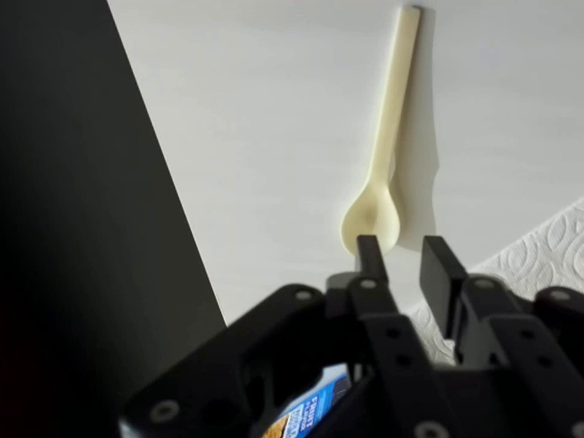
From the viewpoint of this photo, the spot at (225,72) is 24cm away.
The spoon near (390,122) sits 23cm from the camera.
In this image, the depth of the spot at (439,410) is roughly 7cm.
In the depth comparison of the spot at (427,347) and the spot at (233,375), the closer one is the spot at (233,375).
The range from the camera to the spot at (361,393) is 9cm.
